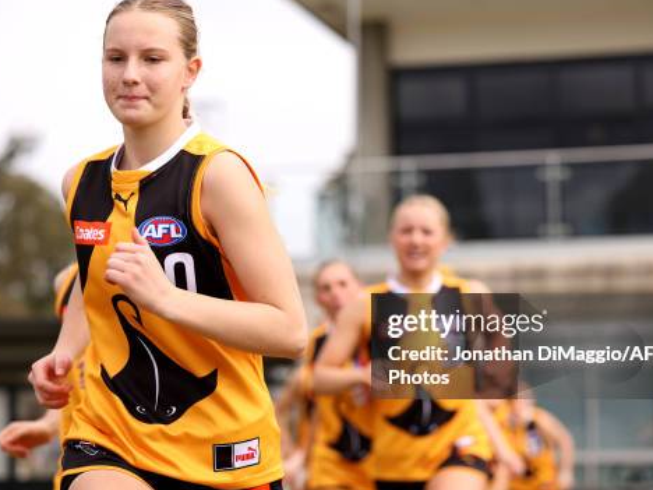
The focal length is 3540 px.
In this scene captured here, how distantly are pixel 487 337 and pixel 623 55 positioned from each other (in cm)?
4627

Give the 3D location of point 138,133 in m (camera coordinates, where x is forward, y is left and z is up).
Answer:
(9.33, 0.50, 0.29)

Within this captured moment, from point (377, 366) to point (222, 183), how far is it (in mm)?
2388

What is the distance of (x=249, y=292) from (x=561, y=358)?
4.91 ft

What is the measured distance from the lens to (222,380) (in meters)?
9.33

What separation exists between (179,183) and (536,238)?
129 feet

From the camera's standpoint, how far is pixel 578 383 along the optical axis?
1162cm

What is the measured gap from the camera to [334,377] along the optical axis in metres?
15.4

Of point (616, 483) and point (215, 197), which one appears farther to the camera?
point (616, 483)

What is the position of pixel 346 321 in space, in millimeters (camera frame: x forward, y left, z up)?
(15837, -91, -343)

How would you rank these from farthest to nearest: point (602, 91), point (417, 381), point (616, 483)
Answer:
point (602, 91)
point (616, 483)
point (417, 381)

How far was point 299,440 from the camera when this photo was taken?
23435 millimetres

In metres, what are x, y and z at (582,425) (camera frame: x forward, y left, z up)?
(45.97, -3.32, -2.34)

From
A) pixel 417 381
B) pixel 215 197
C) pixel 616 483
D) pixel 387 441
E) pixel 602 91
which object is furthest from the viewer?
pixel 602 91

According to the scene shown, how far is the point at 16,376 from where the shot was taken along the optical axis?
132 ft

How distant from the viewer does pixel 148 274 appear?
855 centimetres

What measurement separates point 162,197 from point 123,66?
0.36 metres

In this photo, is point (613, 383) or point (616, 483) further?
point (616, 483)

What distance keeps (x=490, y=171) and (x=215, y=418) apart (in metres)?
38.4

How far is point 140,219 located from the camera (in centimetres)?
913

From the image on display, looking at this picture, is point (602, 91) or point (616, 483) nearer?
point (616, 483)

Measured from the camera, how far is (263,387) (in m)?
9.56

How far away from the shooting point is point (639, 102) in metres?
57.1
